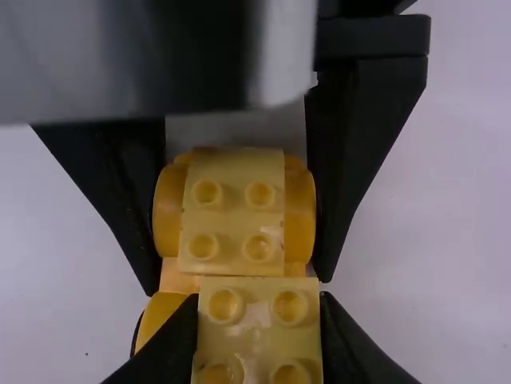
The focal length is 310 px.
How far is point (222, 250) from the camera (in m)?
0.09
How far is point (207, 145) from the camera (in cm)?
14.7
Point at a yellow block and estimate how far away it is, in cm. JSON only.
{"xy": [235, 192], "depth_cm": 9.4}
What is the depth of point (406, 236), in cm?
13.4
